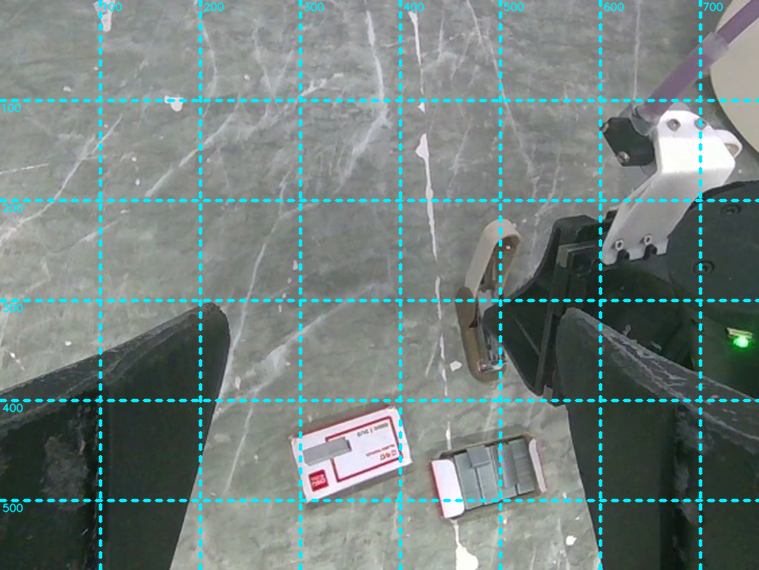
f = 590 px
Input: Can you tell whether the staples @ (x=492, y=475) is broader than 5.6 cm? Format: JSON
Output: {"value": false}
